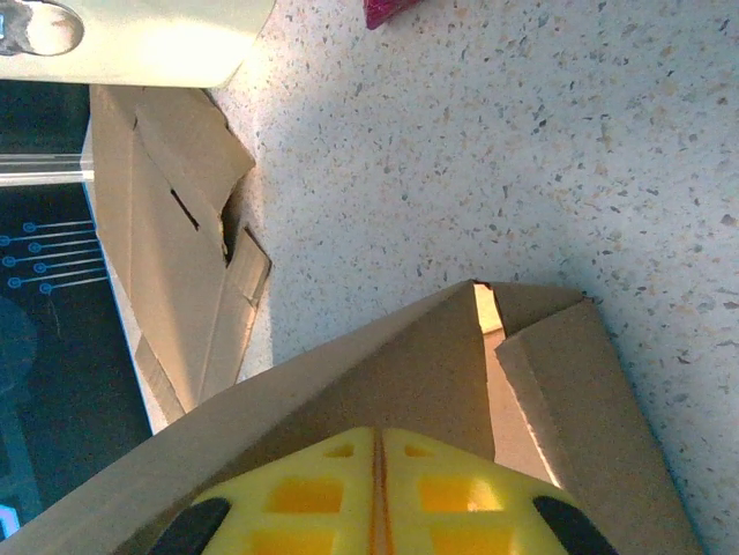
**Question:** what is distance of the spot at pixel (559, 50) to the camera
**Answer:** 15.1 cm

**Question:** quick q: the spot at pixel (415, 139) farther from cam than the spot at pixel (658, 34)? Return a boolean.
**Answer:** true

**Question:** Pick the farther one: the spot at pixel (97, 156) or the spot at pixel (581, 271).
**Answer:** the spot at pixel (97, 156)

